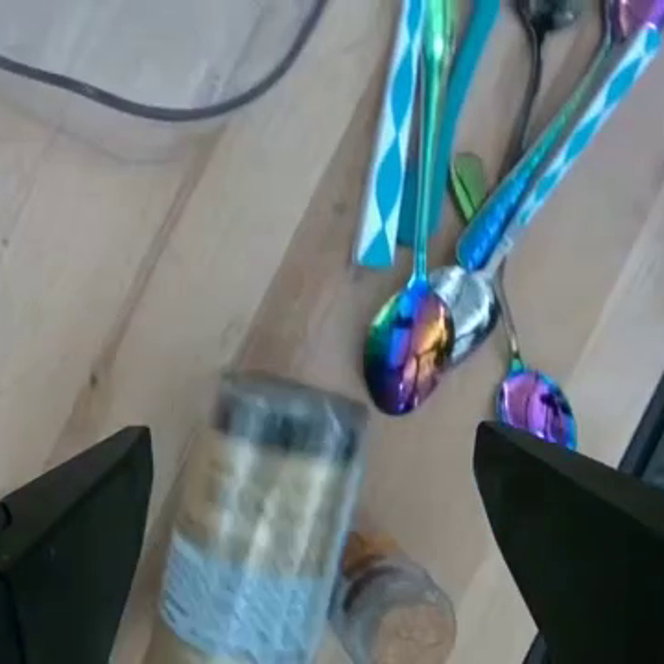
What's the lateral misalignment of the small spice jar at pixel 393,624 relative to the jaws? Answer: right: 39 mm
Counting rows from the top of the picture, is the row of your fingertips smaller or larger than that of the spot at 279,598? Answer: smaller
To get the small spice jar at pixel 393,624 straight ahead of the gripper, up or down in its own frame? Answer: down
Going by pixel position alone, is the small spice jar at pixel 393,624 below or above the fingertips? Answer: below
